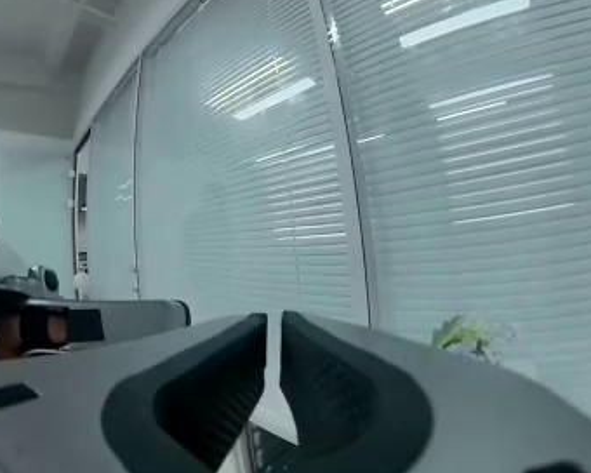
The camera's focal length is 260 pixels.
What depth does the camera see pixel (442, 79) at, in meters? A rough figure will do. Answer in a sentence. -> I'd estimate 0.40m.
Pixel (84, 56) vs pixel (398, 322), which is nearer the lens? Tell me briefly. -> Pixel (398, 322), by the look of it.
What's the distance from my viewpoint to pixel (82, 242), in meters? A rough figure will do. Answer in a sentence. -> The camera is 1.97m from pixel (82, 242).
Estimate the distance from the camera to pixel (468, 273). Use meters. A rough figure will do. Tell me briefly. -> 0.42m, roughly.
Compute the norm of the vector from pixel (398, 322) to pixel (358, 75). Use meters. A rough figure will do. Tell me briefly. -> Looks like 0.51m.
